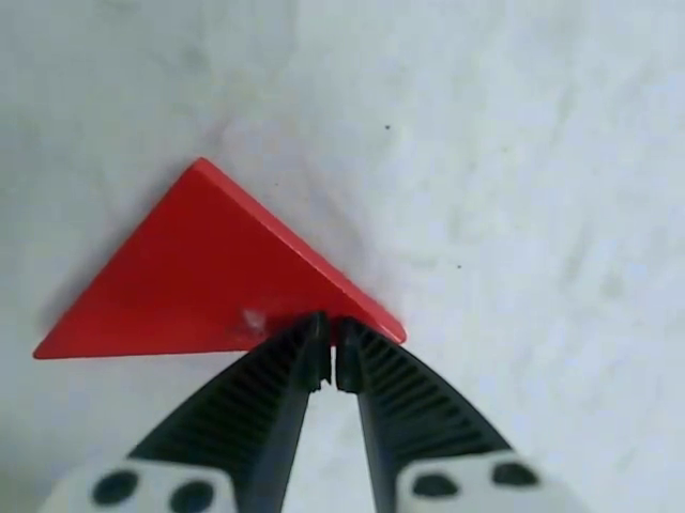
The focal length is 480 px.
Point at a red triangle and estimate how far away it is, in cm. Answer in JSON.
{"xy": [212, 275], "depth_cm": 12.0}
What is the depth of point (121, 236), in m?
0.12
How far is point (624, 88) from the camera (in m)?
0.11
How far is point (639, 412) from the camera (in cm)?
14.1
